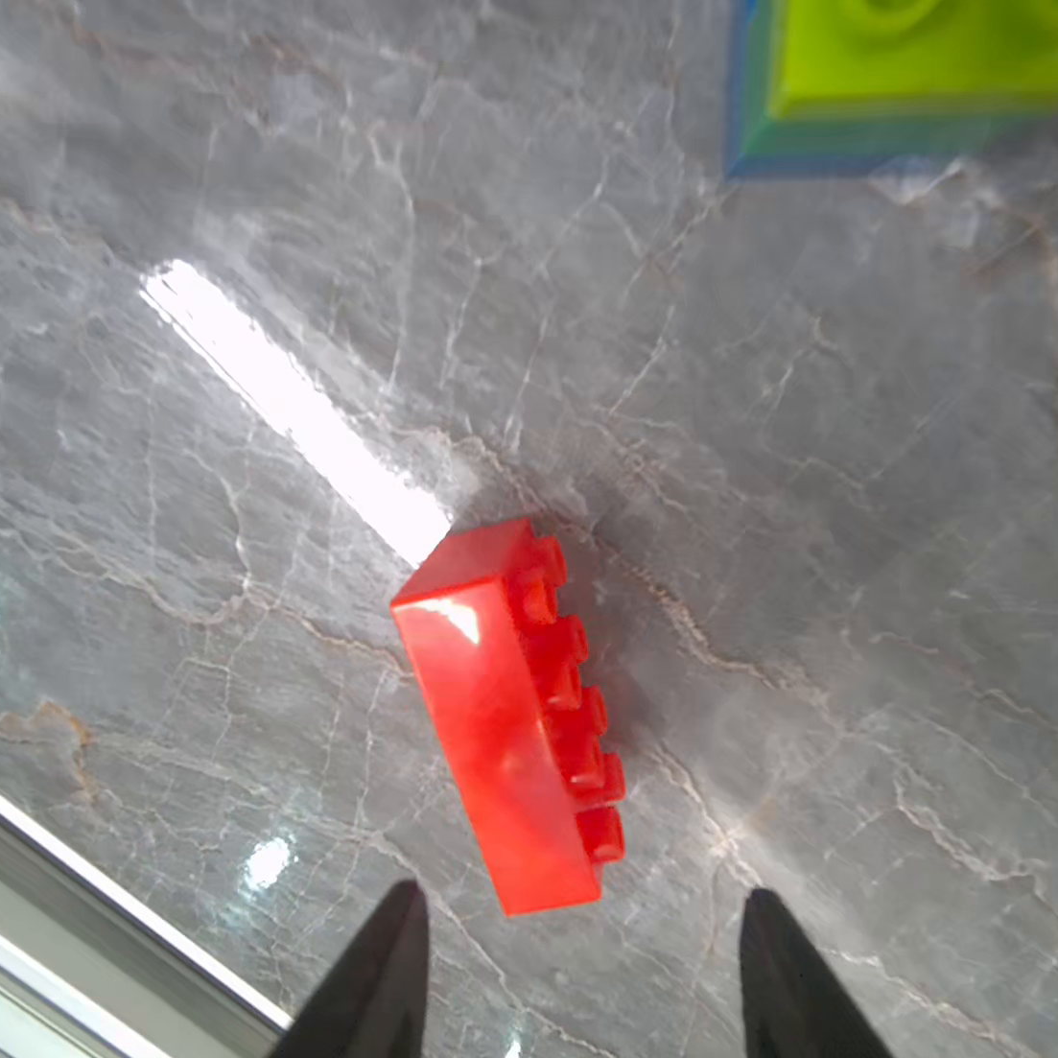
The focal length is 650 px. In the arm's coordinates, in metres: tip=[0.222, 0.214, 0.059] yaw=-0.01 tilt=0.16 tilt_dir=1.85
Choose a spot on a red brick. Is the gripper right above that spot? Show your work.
Red brick: at (502, 717)
Spot straight below the gripper: (587, 831)
Error right in the image ≈ -0.014 m
Error up in the image ≈ 0.022 m
Image right, in the arm's axes = (cos(yaw), sin(yaw)) = (cos(-0.01), sin(-0.01)) = (1.000, -0.010)
Image up, in the arm's axes = (-sin(yaw), cos(yaw)) = (0.010, 1.000)
Move = error right × image right + error up × image up = -0.014 × (1.000, -0.010) + 0.022 × (0.010, 1.000) = (-0.014, 0.022) m
New position = tip + move = (0.222, 0.214) + (-0.014, 0.022) = (0.208, 0.236) m
Length of the move = √((-0.014)² + 0.022²) = 0.026 m
Lined up (within 0.02 m)? 0.026 ≥ 0.02, so no
